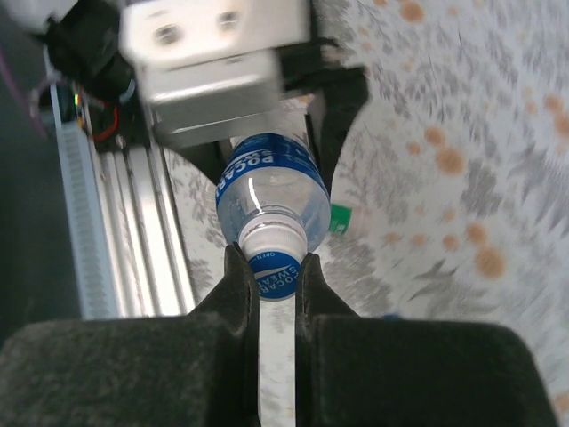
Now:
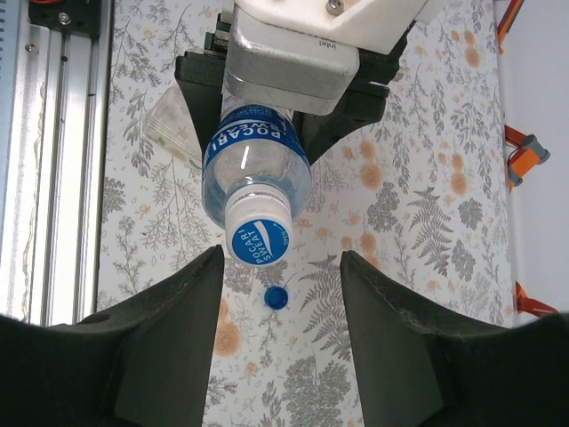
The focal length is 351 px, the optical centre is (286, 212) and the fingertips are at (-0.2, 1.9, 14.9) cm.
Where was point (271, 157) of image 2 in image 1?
[268, 183]
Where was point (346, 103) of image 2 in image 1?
[324, 99]
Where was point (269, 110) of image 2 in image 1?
[265, 136]
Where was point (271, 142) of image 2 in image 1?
[263, 169]
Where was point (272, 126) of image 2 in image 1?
[264, 152]
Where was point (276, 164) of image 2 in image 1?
[275, 189]
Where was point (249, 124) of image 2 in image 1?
[242, 160]
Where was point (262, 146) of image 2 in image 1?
[256, 176]
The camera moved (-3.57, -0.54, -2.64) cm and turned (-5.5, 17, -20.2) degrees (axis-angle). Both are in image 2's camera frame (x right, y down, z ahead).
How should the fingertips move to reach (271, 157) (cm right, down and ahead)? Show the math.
Same point in image 1: (268, 183)
Lens distortion: small
Without the rotation = (268, 183) rotated by (5.5, -17, 20.2) degrees = (178, 123)
Parallax in x = 178 - 271 = -93 px
Pixels from centre = 178 - 286 = -108 px
Depth = (focal length * move right - pixels from centre * move ahead) / parallax = (351 * (-3.57) - (-108) * (-2.64)) / (-93) = (-1253.07 - 285.12) / (-93) = -1538.19 / (-93) = 16.5 cm
Right of the camera = (x - centre x) * depth / focal length = (271 - 286) * 16.5 / 351 = -0.7 cm
Down from the camera = (y - centre y) * depth / focal length = (157 - 212) * 16.5 / 351 = -2.6 cm
From the fingertips = (right, down, depth) - fingertips = (-0.7, -2.6, 16.5) - (-0.2, 1.9, 14.9) = (-0.5, -4.5, 1.6) cm
Between the fingers? no
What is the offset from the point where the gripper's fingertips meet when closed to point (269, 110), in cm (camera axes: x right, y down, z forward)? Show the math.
Same point in image 1: (265, 136)
Lens distortion: small
Without the rotation = (265, 136) rotated by (5.5, -17, 20.2) degrees = (193, 73)
Parallax in x = 193 - 269 = -76 px
Pixels from centre = 193 - 286 = -93 px
Depth = (focal length * move right - pixels from centre * move ahead) / parallax = (351 * (-3.57) - (-93) * (-2.64)) / (-76) = (-1253.07 - 245.52) / (-76) = -1498.59 / (-76) = 19.7 cm
Right of the camera = (x - centre x) * depth / focal length = (269 - 286) * 19.7 / 351 = -1.0 cm
Down from the camera = (y - centre y) * depth / focal length = (110 - 212) * 19.7 / 351 = -5.7 cm
From the fingertips = (right, down, depth) - fingertips = (-1.0, -5.7, 19.7) - (-0.2, 1.9, 14.9) = (-0.8, -7.6, 4.8) cm
Between the fingers? no
